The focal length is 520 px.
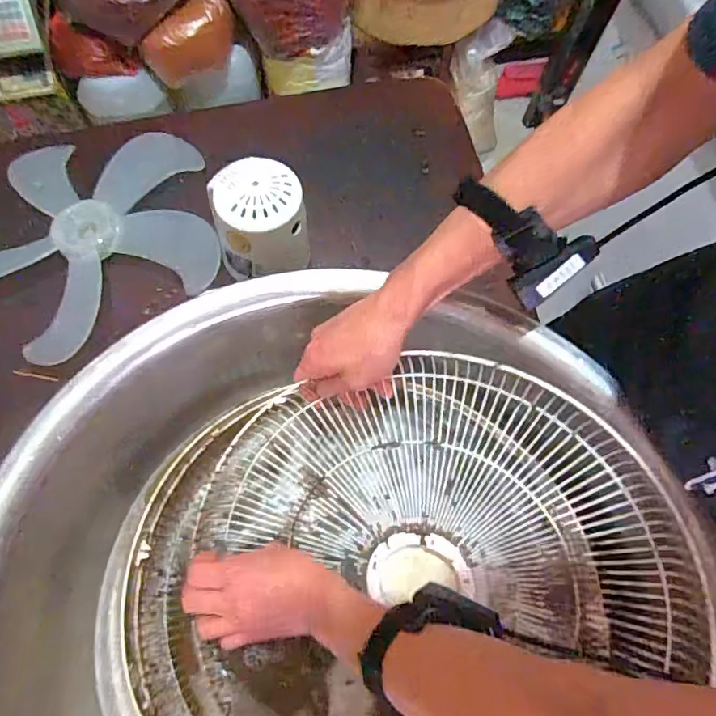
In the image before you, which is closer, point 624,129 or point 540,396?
point 624,129

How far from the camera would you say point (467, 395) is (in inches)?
19.90

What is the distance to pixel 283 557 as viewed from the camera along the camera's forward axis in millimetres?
486

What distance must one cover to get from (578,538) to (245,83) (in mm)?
1284

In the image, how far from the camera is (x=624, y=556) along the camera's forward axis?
45.4 cm

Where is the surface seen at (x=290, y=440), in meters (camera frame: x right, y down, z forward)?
(-0.073, 0.088, 0.538)

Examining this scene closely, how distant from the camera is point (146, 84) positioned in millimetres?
1235

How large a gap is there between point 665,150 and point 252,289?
0.34 metres

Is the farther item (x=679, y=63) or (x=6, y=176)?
(x=6, y=176)

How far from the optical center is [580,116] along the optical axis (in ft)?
1.24

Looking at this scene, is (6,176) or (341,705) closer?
(341,705)

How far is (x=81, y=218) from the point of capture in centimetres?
67.2

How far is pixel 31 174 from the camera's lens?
0.70m

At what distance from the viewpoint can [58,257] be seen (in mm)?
649

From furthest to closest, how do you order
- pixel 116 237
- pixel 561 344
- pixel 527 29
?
pixel 527 29, pixel 116 237, pixel 561 344

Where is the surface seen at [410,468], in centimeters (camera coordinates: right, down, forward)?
(5.0, 11.2, 52.2)

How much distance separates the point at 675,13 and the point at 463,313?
2.676 feet

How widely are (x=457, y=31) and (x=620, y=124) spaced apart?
44.43 inches

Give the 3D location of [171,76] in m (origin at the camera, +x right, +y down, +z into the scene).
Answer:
(-0.451, -0.673, 1.240)

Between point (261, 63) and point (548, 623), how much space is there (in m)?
1.31

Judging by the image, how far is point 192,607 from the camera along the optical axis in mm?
459

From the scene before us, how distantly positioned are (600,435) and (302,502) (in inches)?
11.43

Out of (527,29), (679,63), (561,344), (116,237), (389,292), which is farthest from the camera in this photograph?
(527,29)
